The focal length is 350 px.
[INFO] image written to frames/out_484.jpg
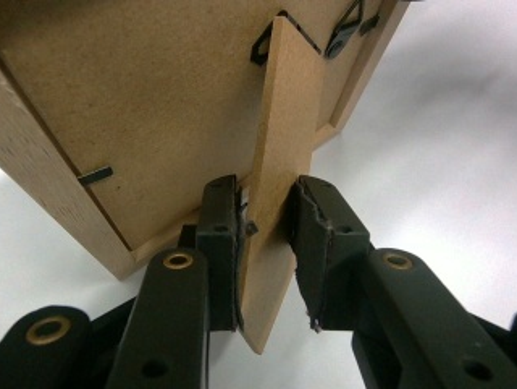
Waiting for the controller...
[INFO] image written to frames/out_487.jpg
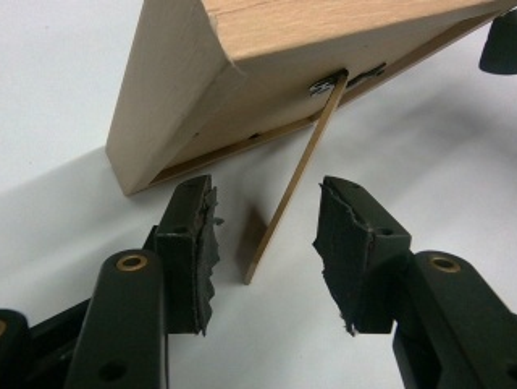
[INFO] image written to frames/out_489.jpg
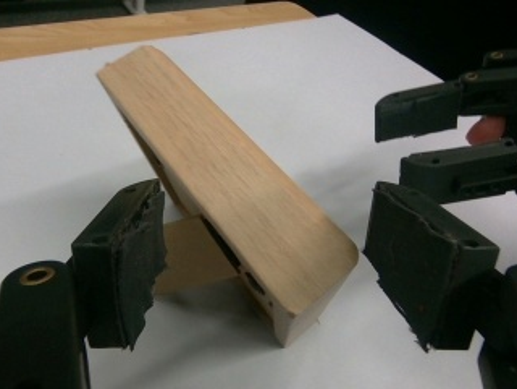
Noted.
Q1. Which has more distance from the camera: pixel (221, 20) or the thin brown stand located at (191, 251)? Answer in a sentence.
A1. Measured from the camera, the farther of the thin brown stand located at (191, 251) and pixel (221, 20) is pixel (221, 20).

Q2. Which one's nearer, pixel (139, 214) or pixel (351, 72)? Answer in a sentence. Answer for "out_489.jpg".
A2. When pixel (139, 214) and pixel (351, 72) are compared by distance to the camera, the closer is pixel (139, 214).

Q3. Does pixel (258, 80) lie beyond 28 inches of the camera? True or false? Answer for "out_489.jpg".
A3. false

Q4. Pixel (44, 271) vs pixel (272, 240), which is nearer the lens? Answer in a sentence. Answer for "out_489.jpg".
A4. Measured from the camera, the closer of pixel (44, 271) and pixel (272, 240) is pixel (44, 271).

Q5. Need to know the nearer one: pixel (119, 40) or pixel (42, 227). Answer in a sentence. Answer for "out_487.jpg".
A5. Between pixel (42, 227) and pixel (119, 40), the nearer to the camera turns out to be pixel (42, 227).

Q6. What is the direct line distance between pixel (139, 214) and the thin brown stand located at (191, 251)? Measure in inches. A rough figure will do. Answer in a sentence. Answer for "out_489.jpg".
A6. Going straight from pixel (139, 214) to the thin brown stand located at (191, 251) covers 3 inches.

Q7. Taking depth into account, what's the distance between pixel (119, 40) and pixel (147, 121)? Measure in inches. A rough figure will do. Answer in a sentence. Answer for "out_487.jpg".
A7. The segment joining pixel (119, 40) and pixel (147, 121) has a length of 6 inches.

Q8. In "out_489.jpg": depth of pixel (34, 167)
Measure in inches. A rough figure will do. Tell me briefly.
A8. The range from the camera to pixel (34, 167) is 9 inches.

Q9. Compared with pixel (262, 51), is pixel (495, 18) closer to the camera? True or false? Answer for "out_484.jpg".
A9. false

